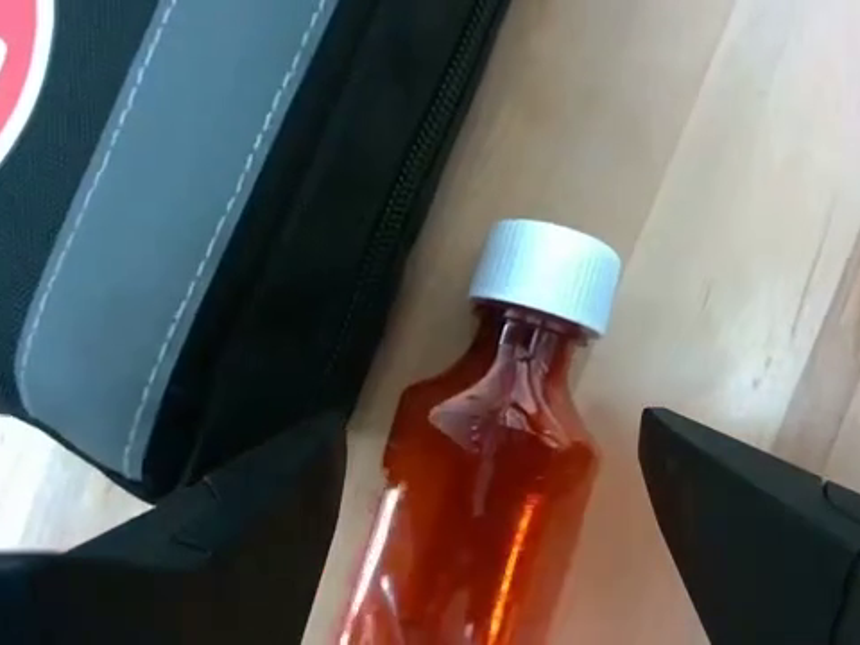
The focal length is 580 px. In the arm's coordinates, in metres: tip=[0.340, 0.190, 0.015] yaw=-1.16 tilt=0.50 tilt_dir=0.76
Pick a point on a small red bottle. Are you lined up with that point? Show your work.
Small red bottle: pixel (484, 475)
Where the gripper would land: (501, 428)
Offset right in the image ≈ -0.003 m
Offset up in the image ≈ -0.010 m
Image right, in the arm's axes = (cos(yaw), sin(yaw)) = (cos(-1.16), sin(-1.16)) = (0.399, -0.917)
Image up, in the arm's axes = (-sin(yaw), cos(yaw)) = (0.917, 0.399)
Move = offset right × image right + offset up × image up = -0.003 × (0.399, -0.917) + (-0.010) × (0.917, 0.399) = (-0.010, -0.001) m
Goal = tip + move = (0.340, 0.190) + (-0.010, -0.001) = (0.330, 0.189) m
Distance to move = √((-0.010)² + (-0.001)²) = 0.010 m
Lined up (within 0.02 m)? 0.010 < 0.02, so yes
